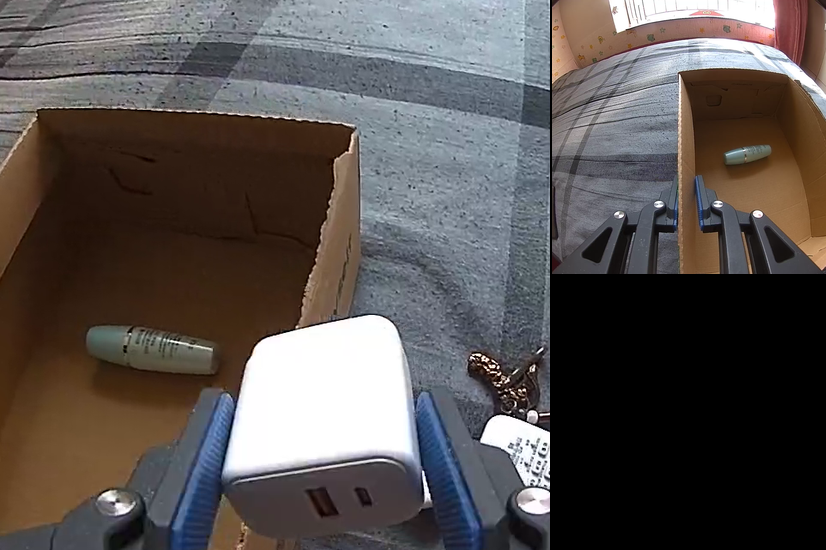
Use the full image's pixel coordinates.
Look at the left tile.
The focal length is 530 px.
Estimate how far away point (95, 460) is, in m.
0.290
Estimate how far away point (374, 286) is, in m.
0.349
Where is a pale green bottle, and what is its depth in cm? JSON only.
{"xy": [153, 350], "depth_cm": 30.5}
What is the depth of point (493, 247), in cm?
35.9
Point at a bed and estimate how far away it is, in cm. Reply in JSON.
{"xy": [509, 57], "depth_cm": 46.5}
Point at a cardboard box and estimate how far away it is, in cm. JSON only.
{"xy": [337, 220], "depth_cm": 24.3}
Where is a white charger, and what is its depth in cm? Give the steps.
Position in the image: (328, 425)
Endpoints: (227, 444), (415, 415)
Size in pixels = sqrt((415 - 227)^2 + (444 - 415)^2) = 190 px
Real size ≈ 4.0 cm
Distance = focal length * real size / size in pixels = 530 * 4.0 / 190 = 11.2 cm
